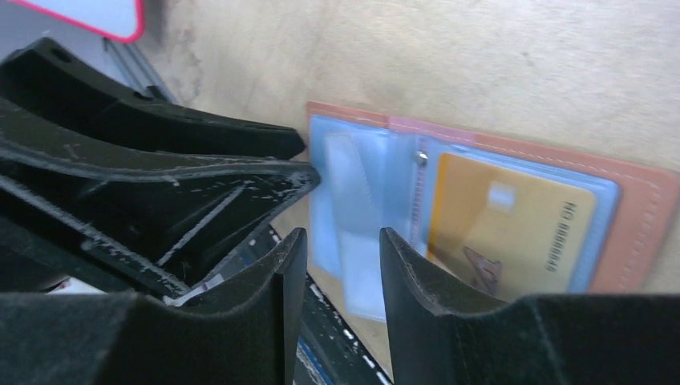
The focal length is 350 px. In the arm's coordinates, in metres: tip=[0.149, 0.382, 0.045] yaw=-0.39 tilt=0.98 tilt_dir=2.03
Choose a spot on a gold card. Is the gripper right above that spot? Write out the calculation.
Gold card: pixel (511, 216)
Where the gripper would land: (383, 218)
Gap right in the image ≈ 0.056 m
Gap up in the image ≈ 0.016 m
Image right, in the arm's axes = (cos(yaw), sin(yaw)) = (cos(-0.39), sin(-0.39)) = (0.925, -0.380)
Image up, in the arm's axes = (-sin(yaw), cos(yaw)) = (0.380, 0.925)
Move = gap right · image right + gap up · image up = 0.056 · (0.925, -0.380) + 0.016 · (0.380, 0.925) = (0.058, -0.006) m
Target = tip + move = (0.149, 0.382) + (0.058, -0.006) = (0.207, 0.376) m
Distance to move = √(0.058² + (-0.006)²) = 0.058 m
Lined up (within 0.02 m)? 0.058 ≥ 0.02, so no
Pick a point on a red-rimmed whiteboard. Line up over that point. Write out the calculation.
Red-rimmed whiteboard: pixel (111, 18)
Where the gripper would land: (383, 218)
Gap right in the image ≈ -0.306 m
Gap up in the image ≈ 0.120 m
Image right, in the arm's axes = (cos(yaw), sin(yaw)) = (cos(-0.39), sin(-0.39)) = (0.925, -0.380)
Image up, in the arm's axes = (-sin(yaw), cos(yaw)) = (0.380, 0.925)
Move = gap right · image right + gap up · image up = -0.306 · (0.925, -0.380) + 0.120 · (0.380, 0.925) = (-0.237, 0.227) m
Target = tip + move = (0.149, 0.382) + (-0.237, 0.227) = (-0.088, 0.609) m
Distance to move = √((-0.237)² + 0.227²) = 0.328 m
Lined up to begin with (within 0.02 m)? 0.328 ≥ 0.02, so no
